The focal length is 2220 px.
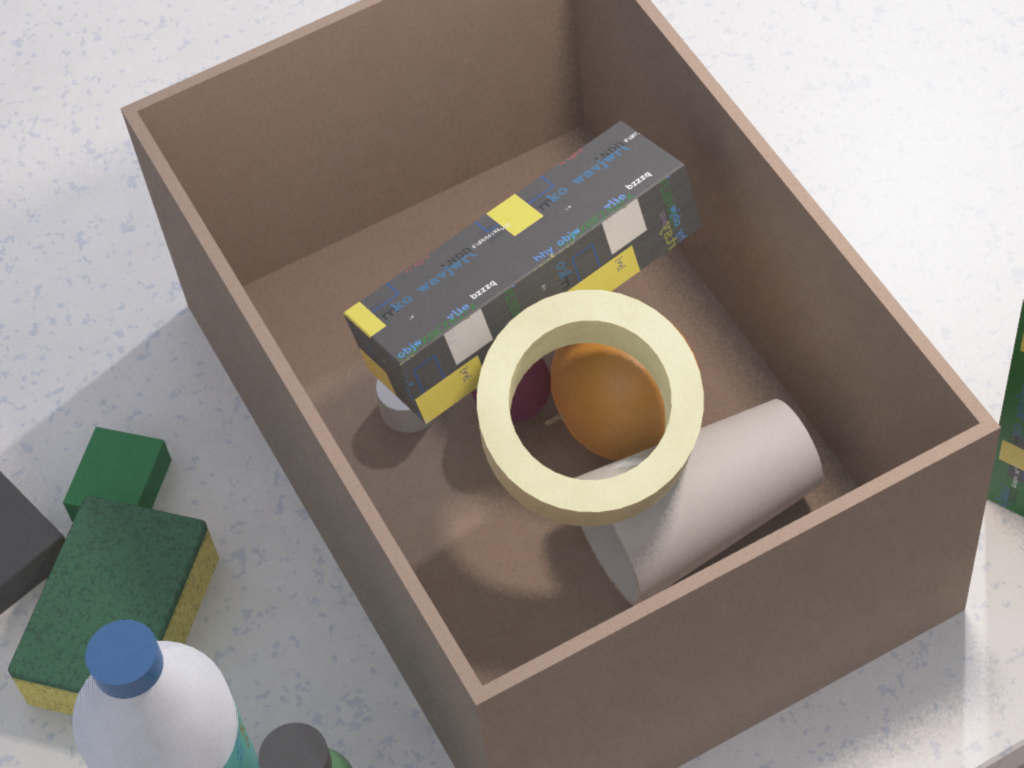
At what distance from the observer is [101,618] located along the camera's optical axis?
3.610 feet

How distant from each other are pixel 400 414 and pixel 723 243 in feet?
0.632

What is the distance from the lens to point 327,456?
0.987m

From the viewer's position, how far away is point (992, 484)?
1.128 m

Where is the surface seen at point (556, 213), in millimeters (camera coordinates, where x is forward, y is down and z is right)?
(1074, -82, 22)

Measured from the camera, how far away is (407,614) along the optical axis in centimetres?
98.2

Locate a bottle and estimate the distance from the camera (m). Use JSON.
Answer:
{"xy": [156, 706], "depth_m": 0.930}

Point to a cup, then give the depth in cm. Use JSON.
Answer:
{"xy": [708, 499], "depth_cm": 108.1}

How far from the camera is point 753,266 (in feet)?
3.750

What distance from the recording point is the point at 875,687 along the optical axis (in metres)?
1.088

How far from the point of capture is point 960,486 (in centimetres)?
99.2

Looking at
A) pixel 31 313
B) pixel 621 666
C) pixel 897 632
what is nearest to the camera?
pixel 621 666

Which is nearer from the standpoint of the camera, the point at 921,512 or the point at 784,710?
the point at 921,512

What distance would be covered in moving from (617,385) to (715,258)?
0.403 ft

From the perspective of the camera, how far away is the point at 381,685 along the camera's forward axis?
1110 millimetres

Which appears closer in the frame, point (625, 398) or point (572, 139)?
point (625, 398)

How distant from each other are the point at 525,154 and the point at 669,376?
29.4 centimetres

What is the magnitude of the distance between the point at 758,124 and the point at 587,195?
0.811 ft

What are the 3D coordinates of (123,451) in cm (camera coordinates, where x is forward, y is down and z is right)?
(117.5, 3.6, -20.6)
